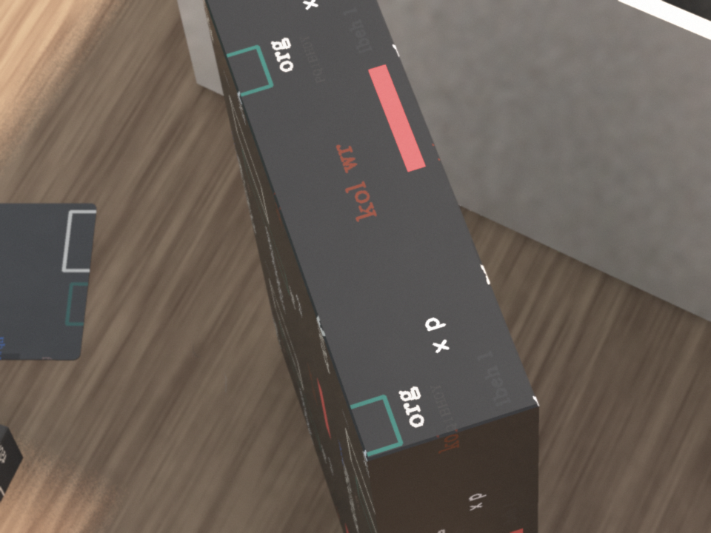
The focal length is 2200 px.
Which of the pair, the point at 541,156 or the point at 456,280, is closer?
the point at 456,280

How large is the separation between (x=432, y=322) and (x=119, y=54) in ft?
1.483

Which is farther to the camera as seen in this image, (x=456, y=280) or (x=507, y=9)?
(x=507, y=9)

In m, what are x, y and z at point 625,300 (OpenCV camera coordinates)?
(0.127, 0.016, 1.041)

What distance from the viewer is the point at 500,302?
104.5 cm

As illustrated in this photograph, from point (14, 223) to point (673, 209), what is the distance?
12.97 inches

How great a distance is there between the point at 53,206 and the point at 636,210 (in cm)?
29.4

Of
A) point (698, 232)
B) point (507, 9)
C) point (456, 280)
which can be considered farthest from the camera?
point (698, 232)

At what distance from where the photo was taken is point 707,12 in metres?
0.878

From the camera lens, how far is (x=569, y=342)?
1.032 meters

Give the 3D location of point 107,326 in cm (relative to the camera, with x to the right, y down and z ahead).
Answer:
(-11.8, 2.9, 105.4)

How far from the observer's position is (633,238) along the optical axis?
100.4 centimetres

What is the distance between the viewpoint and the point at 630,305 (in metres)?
1.040

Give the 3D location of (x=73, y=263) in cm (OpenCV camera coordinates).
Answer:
(-13.7, -0.1, 107.0)

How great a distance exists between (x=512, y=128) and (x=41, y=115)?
26.6 cm

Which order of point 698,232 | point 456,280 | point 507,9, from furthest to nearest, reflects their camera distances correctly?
point 698,232 > point 507,9 > point 456,280

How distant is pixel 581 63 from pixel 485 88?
69mm

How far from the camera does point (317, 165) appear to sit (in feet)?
2.468

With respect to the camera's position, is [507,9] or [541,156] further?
[541,156]

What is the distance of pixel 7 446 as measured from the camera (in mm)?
998

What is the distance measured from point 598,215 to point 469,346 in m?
0.302

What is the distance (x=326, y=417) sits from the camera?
842mm

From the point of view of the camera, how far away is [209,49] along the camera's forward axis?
1076 millimetres
